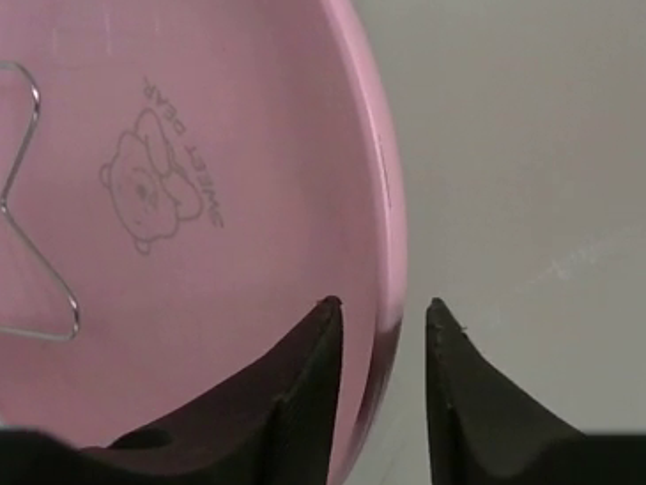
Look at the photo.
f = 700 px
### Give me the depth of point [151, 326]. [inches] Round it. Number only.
8

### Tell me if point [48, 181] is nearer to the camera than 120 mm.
no

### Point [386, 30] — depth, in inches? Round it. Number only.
14

